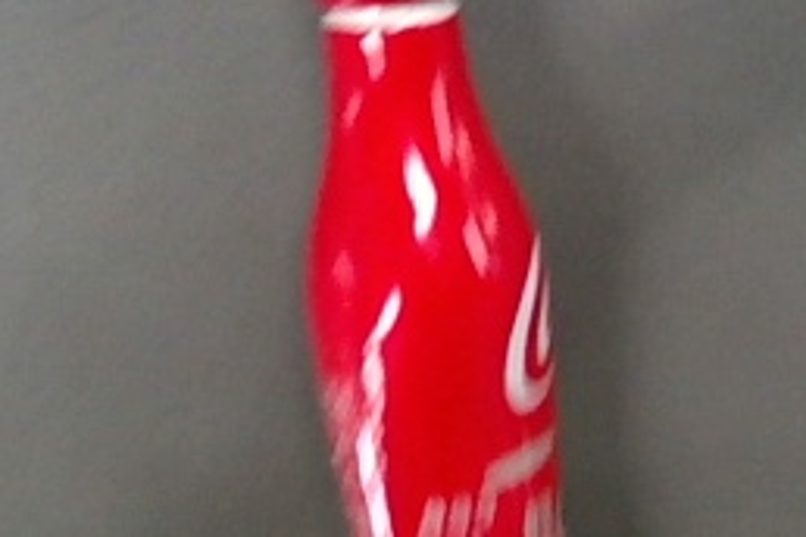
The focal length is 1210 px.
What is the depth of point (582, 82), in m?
0.272
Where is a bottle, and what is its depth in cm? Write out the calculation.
Location: (438, 472)
Edge pixels: (314, 345), (551, 324)
Apparent size = √((551 - 314)² + (345 - 324)²) = 238 px
True size ≈ 4.9 cm
Distance from the camera = focal length · true size / apparent size = 1210 · 4.9 / 238 = 24.9 cm
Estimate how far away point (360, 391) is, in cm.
24.5
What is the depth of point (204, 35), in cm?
26.3
